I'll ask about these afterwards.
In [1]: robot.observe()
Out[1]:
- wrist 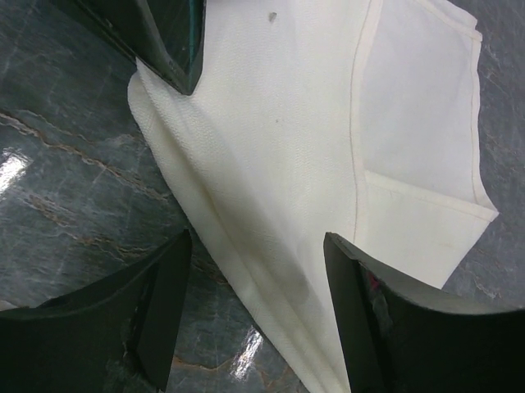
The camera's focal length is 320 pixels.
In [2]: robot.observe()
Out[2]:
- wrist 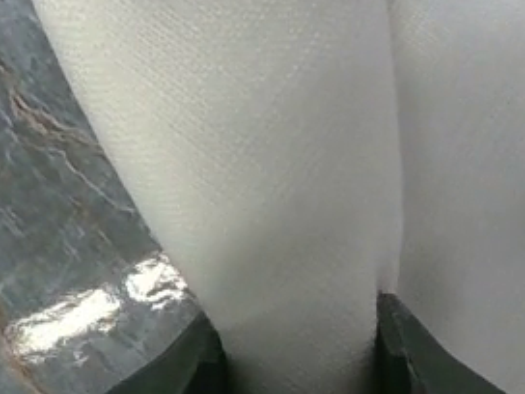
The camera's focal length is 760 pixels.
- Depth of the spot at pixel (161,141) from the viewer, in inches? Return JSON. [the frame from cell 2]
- {"value_in": 4.4}
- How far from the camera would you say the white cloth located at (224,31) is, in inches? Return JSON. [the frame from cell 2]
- {"value_in": 4.3}
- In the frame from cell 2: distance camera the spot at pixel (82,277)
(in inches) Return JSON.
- {"value_in": 6.3}
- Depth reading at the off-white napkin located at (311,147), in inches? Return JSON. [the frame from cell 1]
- {"value_in": 7.8}
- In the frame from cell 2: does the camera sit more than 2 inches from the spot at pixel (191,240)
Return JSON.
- {"value": true}
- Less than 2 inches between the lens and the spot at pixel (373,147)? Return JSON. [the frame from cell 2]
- {"value": false}
